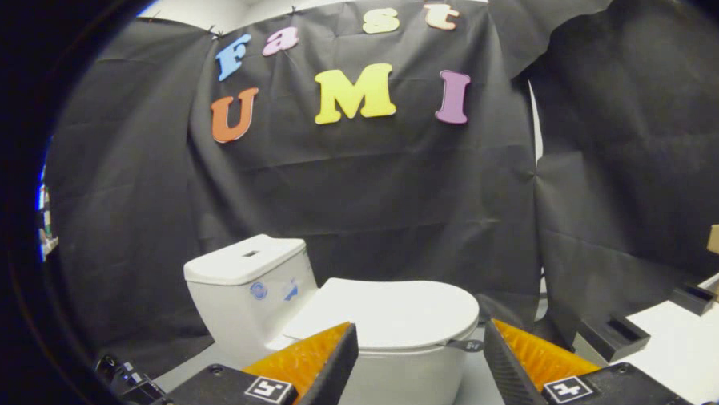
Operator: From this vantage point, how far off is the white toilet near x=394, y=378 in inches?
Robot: 15.4
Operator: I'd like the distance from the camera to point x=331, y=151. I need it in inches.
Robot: 47.8
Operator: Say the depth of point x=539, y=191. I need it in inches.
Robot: 35.0
